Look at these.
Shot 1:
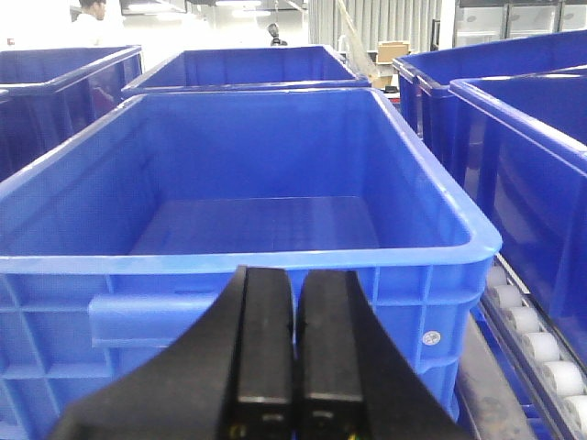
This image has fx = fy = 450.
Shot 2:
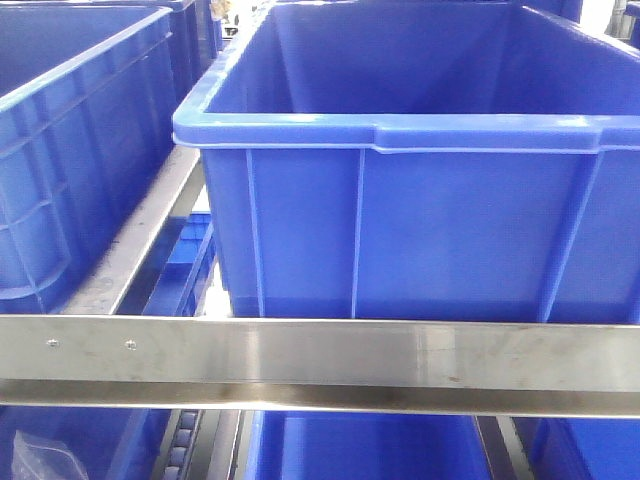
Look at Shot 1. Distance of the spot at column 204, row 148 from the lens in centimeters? ~62.6 cm.
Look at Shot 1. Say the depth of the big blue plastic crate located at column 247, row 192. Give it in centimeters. ~64.7 cm.
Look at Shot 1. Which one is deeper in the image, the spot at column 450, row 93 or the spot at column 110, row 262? The spot at column 450, row 93.
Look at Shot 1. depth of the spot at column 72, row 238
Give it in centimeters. ~40.2 cm.
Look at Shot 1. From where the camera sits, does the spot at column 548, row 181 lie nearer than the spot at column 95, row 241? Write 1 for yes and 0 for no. 1
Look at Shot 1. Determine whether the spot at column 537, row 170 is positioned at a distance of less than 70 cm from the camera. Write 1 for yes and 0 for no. 1
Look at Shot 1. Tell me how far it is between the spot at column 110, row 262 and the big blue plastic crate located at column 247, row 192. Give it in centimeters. ~42.6 cm.
